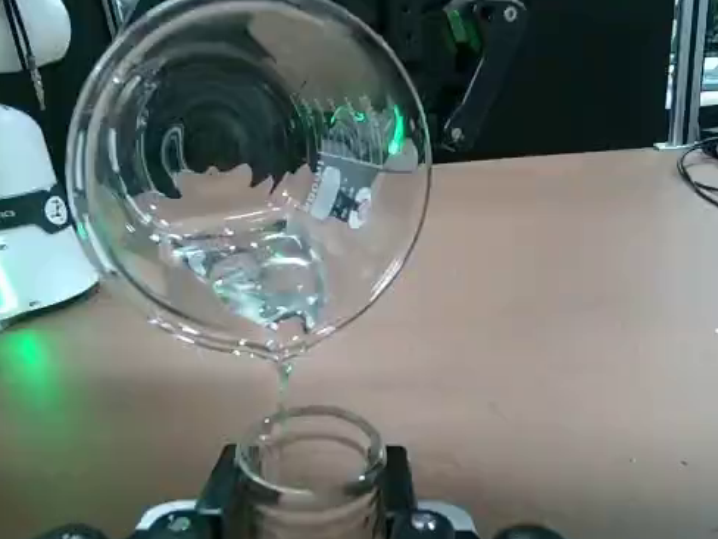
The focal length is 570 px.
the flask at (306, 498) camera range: 13.0 centimeters
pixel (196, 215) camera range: 21.0 centimeters
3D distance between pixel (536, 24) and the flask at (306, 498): 119.7 centimeters
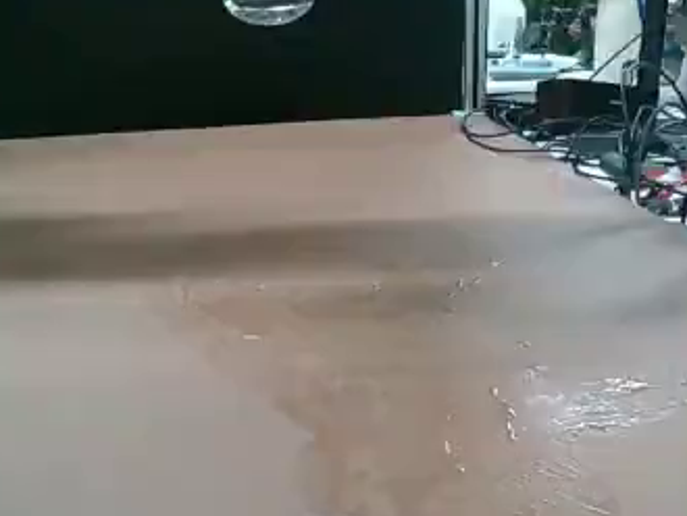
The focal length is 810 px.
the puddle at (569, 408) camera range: 49.5 centimeters
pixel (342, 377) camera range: 54.8 centimeters
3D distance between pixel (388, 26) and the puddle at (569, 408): 144.4 centimeters
